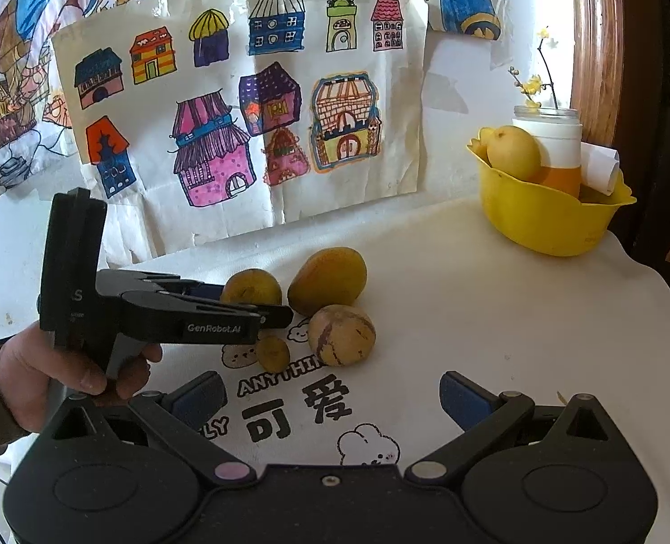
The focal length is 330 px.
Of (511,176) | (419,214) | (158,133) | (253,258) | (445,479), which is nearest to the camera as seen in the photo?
(445,479)

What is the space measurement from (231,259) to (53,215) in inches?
9.75

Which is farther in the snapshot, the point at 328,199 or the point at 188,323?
the point at 328,199

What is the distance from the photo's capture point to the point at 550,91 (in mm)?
313

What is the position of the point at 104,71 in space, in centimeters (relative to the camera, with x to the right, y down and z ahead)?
(-19.8, -18.0, 20.0)

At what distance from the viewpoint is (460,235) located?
0.377 m

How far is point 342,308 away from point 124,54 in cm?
29.1

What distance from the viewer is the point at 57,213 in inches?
4.74

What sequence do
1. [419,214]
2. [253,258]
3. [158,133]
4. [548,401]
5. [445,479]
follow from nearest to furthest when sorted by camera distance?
[445,479] < [548,401] < [158,133] < [253,258] < [419,214]

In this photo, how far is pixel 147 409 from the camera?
0.073m

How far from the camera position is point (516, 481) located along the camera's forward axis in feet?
0.151

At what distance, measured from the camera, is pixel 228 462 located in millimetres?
56

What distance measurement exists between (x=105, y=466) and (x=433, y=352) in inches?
9.71

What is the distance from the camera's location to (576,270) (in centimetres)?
31.3

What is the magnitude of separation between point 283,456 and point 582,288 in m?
0.335

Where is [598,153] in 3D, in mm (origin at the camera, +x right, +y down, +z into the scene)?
(313, -148, 289)

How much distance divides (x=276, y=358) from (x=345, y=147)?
23.0cm

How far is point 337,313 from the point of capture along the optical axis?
0.796 feet

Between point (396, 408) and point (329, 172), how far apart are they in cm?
24.7

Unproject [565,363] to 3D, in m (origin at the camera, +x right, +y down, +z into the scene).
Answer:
(0.197, 0.074, 0.229)

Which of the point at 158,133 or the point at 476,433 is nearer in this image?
the point at 476,433

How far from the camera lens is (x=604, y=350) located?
0.753 feet
